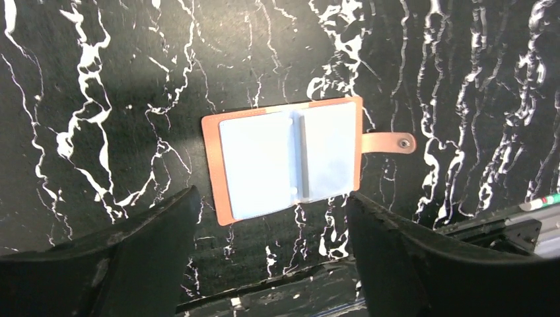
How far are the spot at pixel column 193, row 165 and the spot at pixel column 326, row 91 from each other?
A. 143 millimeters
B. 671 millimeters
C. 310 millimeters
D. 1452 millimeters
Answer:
A
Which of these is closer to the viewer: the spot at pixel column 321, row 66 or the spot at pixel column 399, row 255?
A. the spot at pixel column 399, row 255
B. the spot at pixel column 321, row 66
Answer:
A
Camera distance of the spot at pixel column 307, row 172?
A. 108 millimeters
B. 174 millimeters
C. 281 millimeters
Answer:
C
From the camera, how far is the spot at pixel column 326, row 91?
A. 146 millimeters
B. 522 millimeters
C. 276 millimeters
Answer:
C
